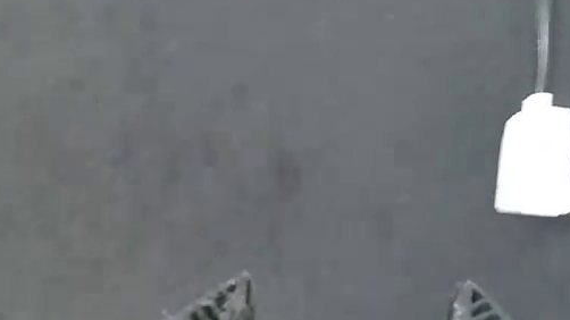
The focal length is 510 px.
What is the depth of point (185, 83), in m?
0.251
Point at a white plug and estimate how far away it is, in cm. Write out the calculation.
Pixel: (536, 184)
Opposite edges: (562, 107), (562, 215)
Apparent size = 215 - 107 = 108 px
Physical size ≈ 5.0 cm
Distance from the camera = focal length × physical size / apparent size = 510 × 5.0 / 108 = 23.6 cm
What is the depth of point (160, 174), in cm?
25.4
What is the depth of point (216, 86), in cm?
25.1
